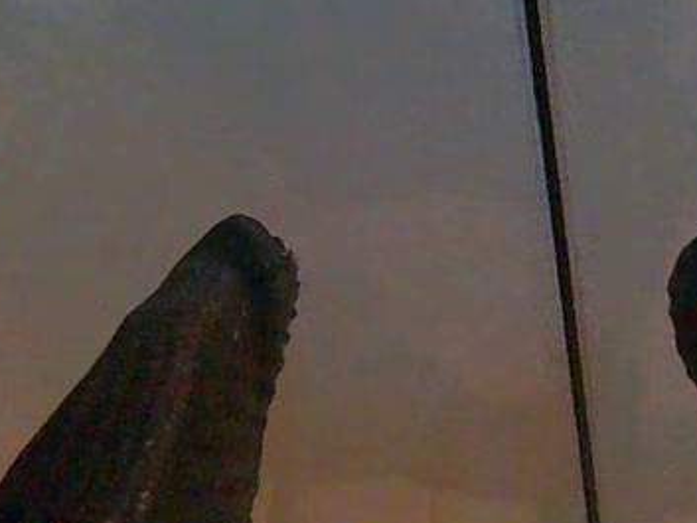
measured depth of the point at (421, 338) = 7.6 in
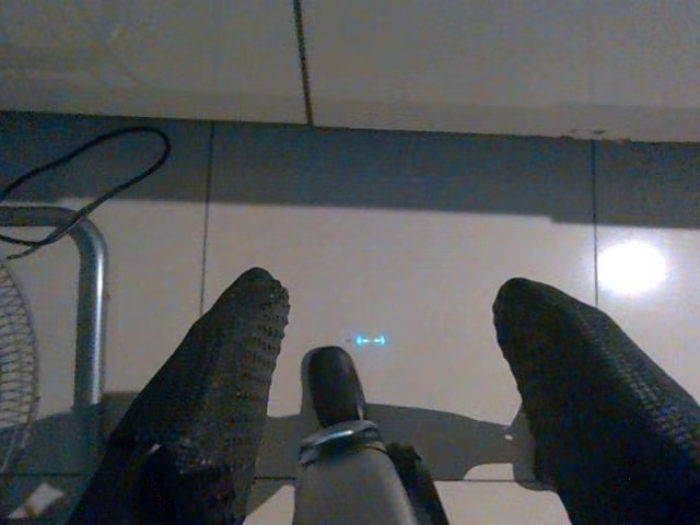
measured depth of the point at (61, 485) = 23.0 in
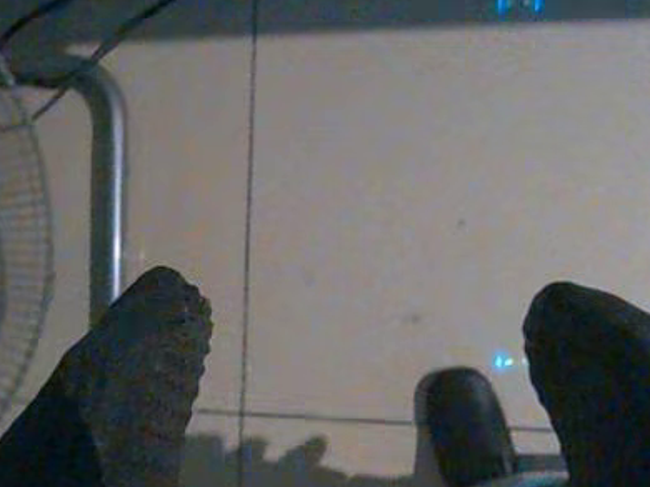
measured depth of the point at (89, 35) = 27.6 in
